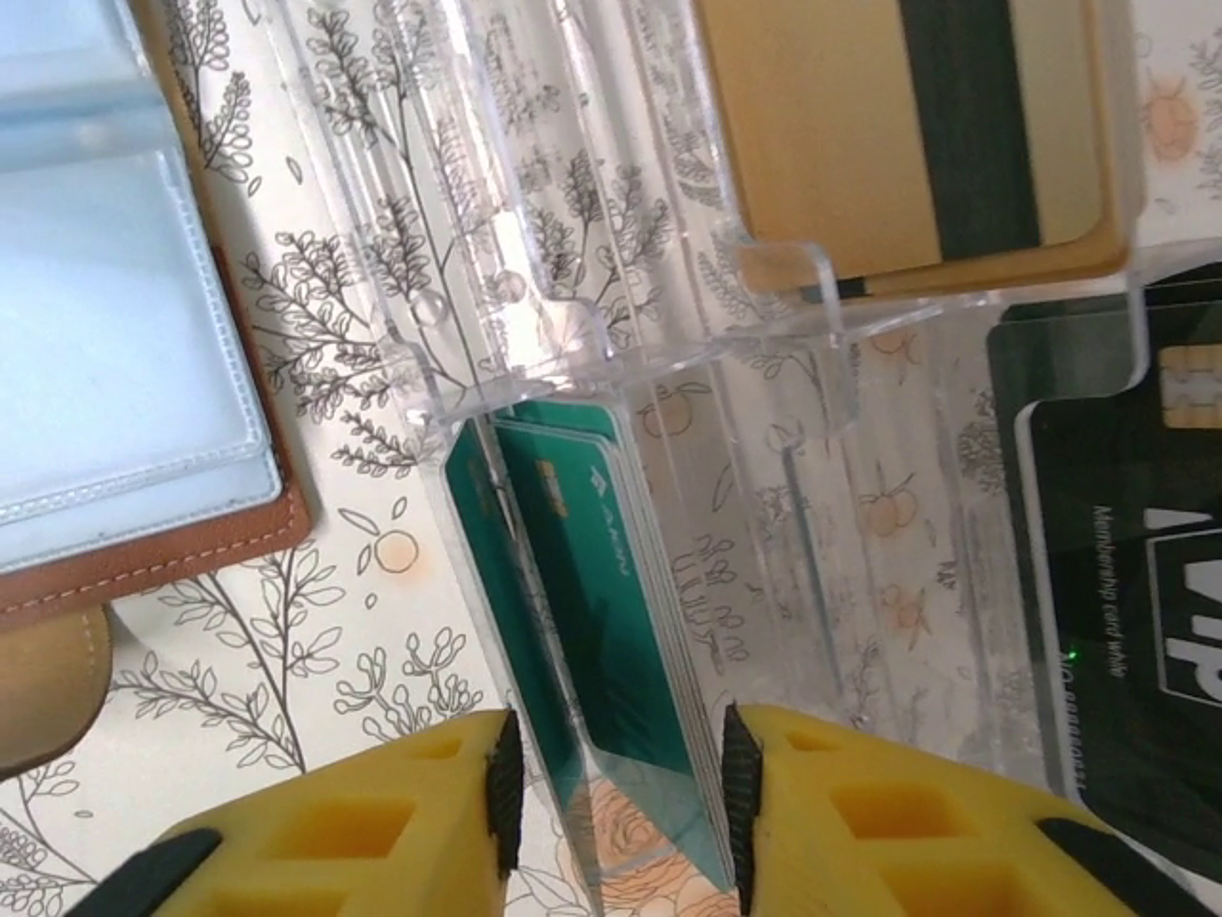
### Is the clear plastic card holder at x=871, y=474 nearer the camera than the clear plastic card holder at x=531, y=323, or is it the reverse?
the clear plastic card holder at x=531, y=323

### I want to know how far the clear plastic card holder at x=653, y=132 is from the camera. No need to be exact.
about 16 cm

